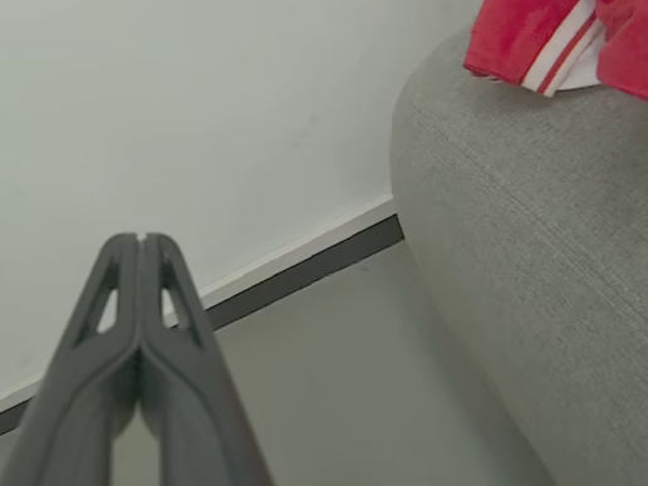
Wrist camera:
what depth is pixel (x=464, y=171) at
No need to be exact.
Approximately 389 mm.
what depth is pixel (x=595, y=253) at
No need to be exact.
Approximately 303 mm.
what depth is pixel (x=418, y=297) at
No need to be exact.
Approximately 785 mm.
what depth is pixel (x=3, y=378) at
No need to be exact.
Approximately 822 mm.
what depth is pixel (x=305, y=315) at
No need to be exact.
Approximately 829 mm.
what depth is pixel (x=426, y=408) at
No need to be exact.
Approximately 672 mm.
